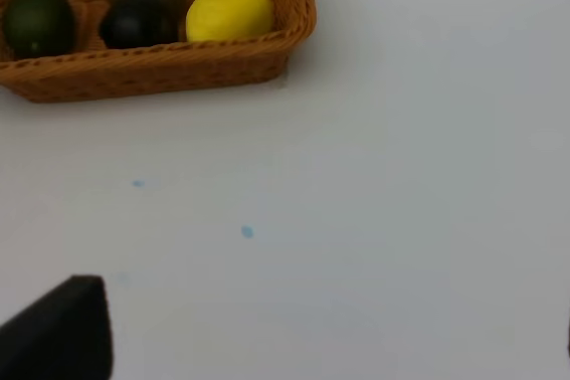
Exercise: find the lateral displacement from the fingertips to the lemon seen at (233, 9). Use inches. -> left by 3 inches
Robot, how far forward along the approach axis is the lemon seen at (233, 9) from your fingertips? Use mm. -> about 424 millimetres
